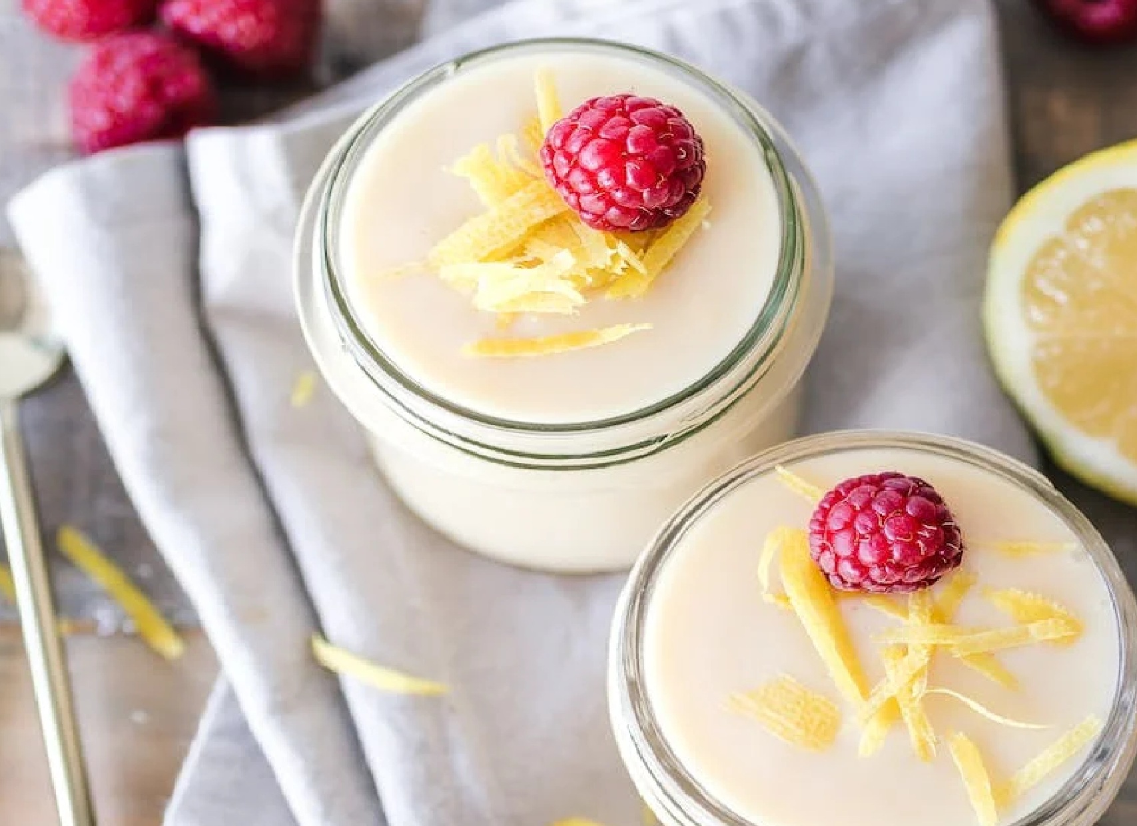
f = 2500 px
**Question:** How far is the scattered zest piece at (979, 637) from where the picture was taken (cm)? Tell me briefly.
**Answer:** Depth: 33.5 centimeters.

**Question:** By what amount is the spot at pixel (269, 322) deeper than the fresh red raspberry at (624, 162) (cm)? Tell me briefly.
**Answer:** About 6.9 centimeters further away.

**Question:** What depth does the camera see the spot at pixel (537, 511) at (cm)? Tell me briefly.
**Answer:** About 37.5 centimeters from the camera.

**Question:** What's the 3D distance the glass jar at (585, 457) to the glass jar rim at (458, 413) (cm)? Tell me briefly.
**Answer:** It's about 1.9 centimeters.

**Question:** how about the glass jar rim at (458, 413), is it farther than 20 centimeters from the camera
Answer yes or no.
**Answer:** yes

